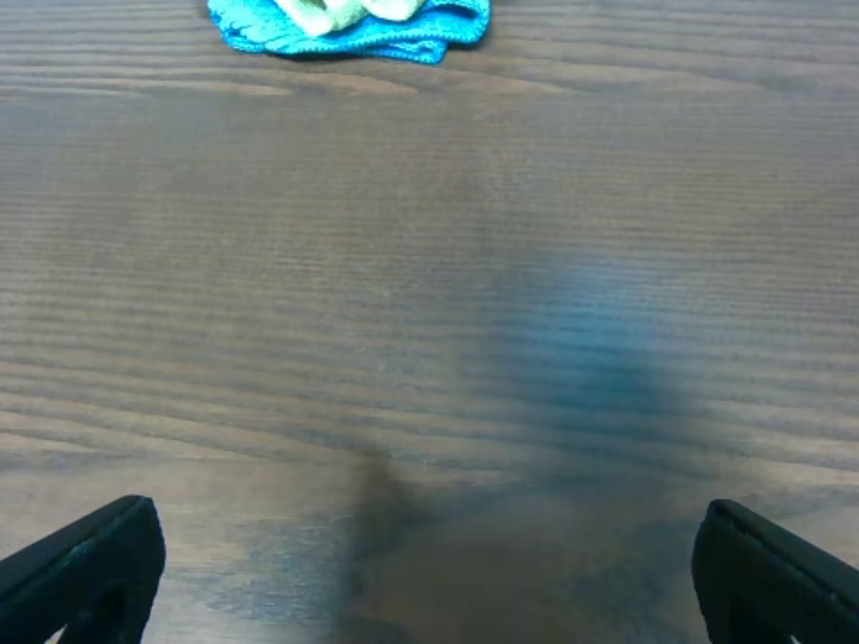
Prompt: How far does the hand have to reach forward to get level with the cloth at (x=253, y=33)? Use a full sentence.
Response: The forward offset of the cloth at (x=253, y=33) from the gripper's fingertips along the approach axis is 0.239 metres.

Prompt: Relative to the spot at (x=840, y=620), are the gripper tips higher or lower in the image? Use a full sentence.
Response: The gripper tips are higher in the image.

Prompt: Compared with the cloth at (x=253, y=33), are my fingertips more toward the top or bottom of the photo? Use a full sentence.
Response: The fingertips are closer to the bottom edge than the cloth at (x=253, y=33).

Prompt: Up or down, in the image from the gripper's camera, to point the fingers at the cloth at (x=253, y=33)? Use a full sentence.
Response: For the fingers to point right at the cloth at (x=253, y=33), the wrist-cam view says move up.

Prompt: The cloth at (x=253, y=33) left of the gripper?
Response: yes

